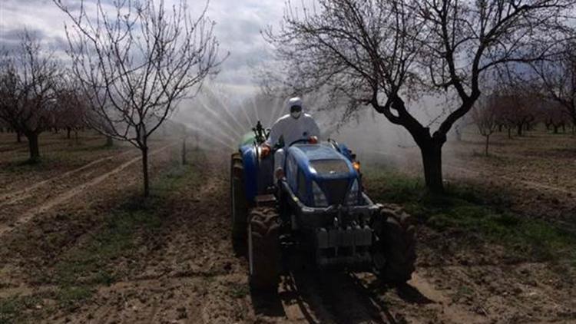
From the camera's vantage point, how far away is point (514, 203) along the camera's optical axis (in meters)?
11.1

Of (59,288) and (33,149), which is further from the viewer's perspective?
(33,149)

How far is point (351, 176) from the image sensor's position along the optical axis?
588cm

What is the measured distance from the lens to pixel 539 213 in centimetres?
992

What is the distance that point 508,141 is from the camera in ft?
136

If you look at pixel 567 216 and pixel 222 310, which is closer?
pixel 222 310

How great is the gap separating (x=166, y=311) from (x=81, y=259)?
2.50 m

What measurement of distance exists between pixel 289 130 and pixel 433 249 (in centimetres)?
273

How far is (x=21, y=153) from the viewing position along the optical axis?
30.0m

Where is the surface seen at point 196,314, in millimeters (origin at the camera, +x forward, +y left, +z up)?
(5496, 949, -1576)

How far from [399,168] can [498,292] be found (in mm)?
13110

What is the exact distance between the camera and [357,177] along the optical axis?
5.95 metres

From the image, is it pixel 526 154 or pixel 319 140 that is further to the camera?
pixel 526 154

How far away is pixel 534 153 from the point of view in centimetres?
2767

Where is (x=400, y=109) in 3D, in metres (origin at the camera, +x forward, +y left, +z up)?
(11.72, -2.48, 1.16)

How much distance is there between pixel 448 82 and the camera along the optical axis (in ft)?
36.6

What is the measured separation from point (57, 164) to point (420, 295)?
750 inches

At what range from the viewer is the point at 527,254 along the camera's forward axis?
733cm

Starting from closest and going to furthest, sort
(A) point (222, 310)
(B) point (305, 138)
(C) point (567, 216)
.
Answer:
(A) point (222, 310)
(B) point (305, 138)
(C) point (567, 216)

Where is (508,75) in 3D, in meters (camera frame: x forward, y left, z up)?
(11.07, -4.58, 1.80)

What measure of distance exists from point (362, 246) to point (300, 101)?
8.86 feet

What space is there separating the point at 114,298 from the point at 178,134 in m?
49.7

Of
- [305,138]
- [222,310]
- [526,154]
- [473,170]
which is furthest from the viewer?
[526,154]
